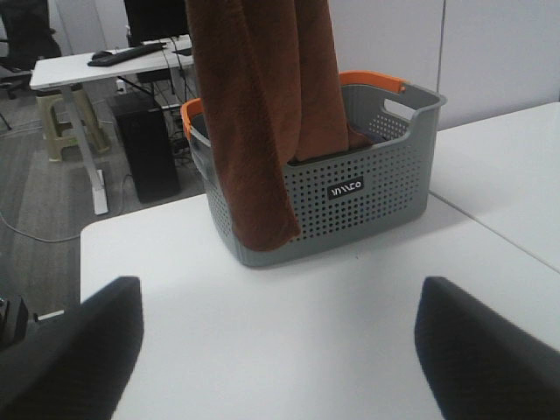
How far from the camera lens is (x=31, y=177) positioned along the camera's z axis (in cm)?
240.9

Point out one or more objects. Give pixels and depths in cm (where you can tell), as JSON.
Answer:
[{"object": "towel", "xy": [263, 115]}, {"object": "desk", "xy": [70, 72], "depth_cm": 175.9}, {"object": "computer tower", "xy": [143, 143], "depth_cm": 200.8}, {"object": "grey perforated basket", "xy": [350, 201], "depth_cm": 53.5}]

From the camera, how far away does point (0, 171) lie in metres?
2.476

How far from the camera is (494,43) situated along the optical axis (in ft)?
2.607

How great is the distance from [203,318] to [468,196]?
405 millimetres

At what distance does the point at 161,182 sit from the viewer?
84.49 inches

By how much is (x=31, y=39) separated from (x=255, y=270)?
314.3 cm

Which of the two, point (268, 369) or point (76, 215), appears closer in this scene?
point (268, 369)

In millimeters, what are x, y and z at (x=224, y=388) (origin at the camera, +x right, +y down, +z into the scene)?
(-52, 183, 415)

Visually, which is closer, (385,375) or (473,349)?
(473,349)

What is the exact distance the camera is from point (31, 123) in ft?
9.807

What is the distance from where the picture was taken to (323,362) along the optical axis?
1.419ft

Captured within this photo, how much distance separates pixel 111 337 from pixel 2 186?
2670mm

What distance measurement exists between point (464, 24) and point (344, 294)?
0.554 metres

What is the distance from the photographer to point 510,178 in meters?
0.658

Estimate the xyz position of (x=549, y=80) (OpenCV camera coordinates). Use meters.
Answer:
(0.512, -0.218, 0.839)

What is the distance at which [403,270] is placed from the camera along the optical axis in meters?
0.522

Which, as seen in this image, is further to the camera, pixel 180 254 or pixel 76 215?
pixel 76 215
